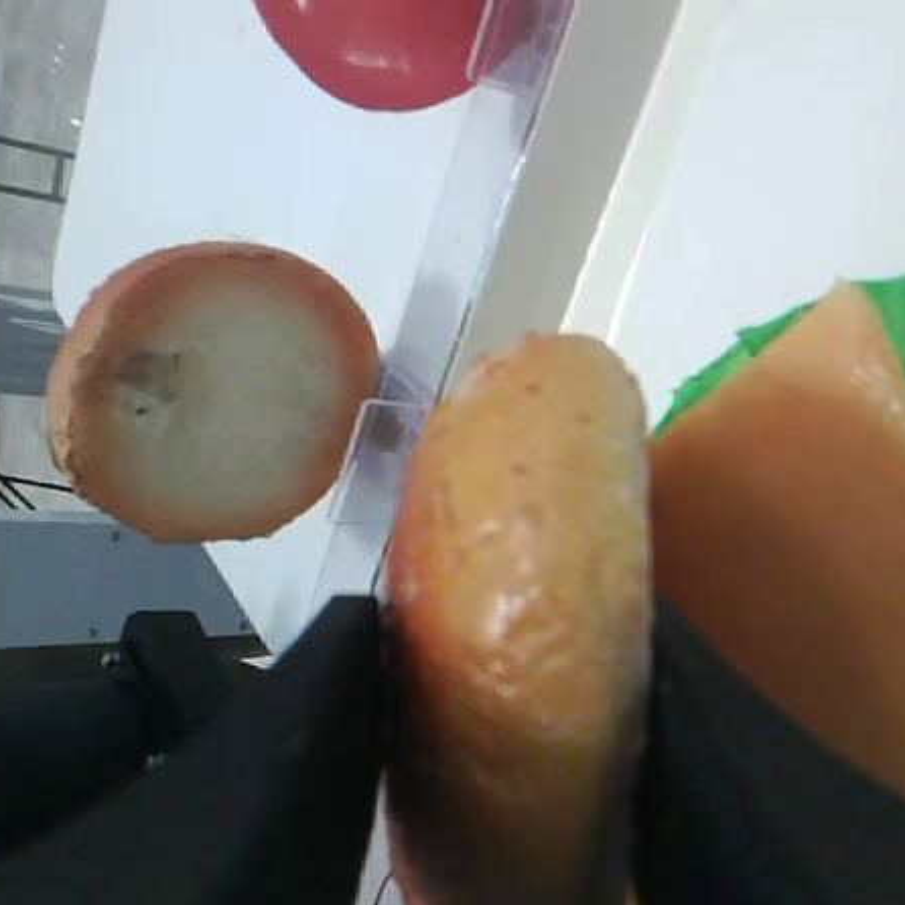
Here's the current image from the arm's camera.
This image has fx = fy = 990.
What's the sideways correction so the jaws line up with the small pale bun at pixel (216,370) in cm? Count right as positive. -8.1
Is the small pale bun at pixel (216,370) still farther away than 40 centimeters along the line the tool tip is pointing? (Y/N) N.
